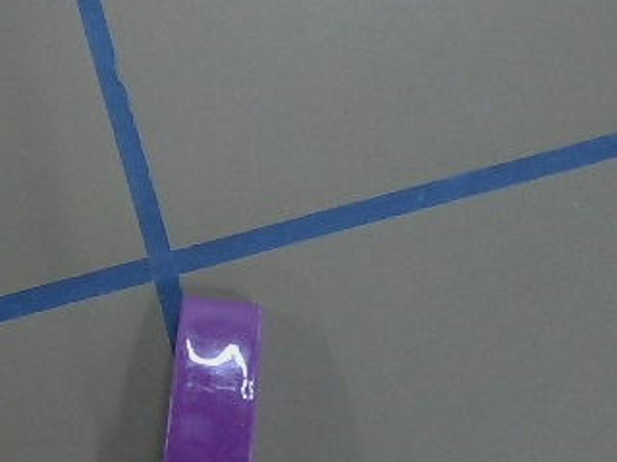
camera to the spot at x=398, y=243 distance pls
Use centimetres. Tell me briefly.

Looking through the camera, the spot at x=398, y=243 is about 37.2cm away.

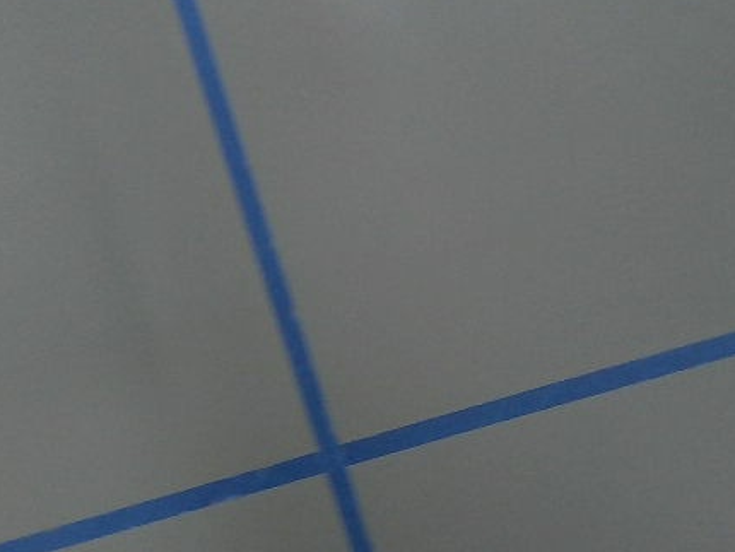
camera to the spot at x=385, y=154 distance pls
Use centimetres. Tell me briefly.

Looking through the camera, the spot at x=385, y=154 is about 36.5cm away.

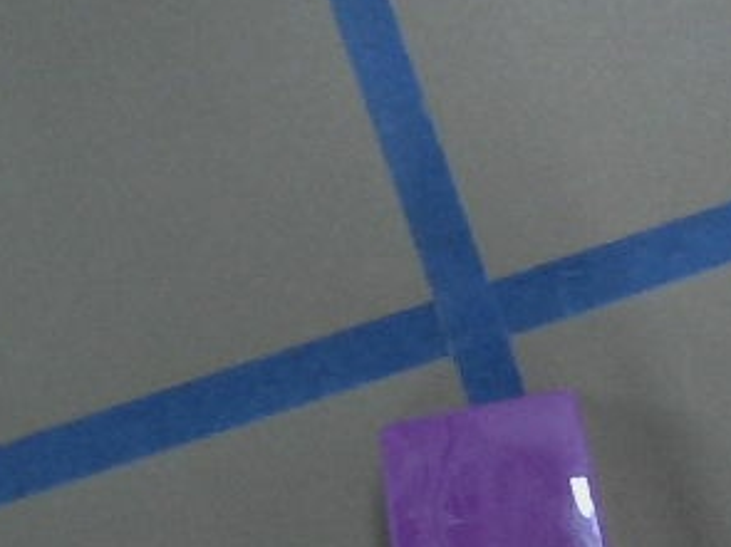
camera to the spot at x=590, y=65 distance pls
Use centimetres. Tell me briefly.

Looking through the camera, the spot at x=590, y=65 is about 19.7cm away.

